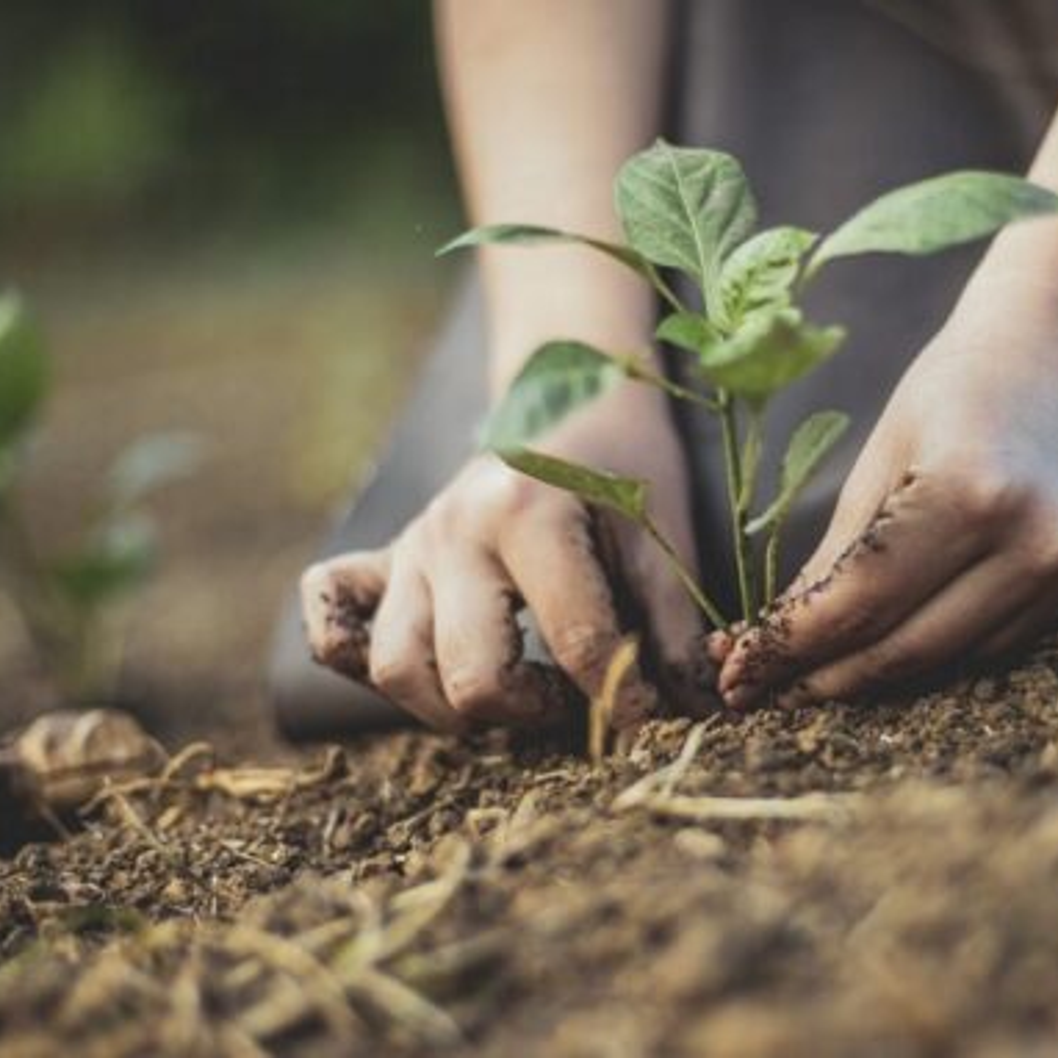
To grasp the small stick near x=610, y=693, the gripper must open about 0.6 centimetres.
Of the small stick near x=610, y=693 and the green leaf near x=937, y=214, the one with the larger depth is the small stick.
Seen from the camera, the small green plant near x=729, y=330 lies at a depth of 65.3 centimetres.
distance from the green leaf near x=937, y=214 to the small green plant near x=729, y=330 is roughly 8.6 centimetres
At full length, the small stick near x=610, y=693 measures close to 3.7 centimetres.
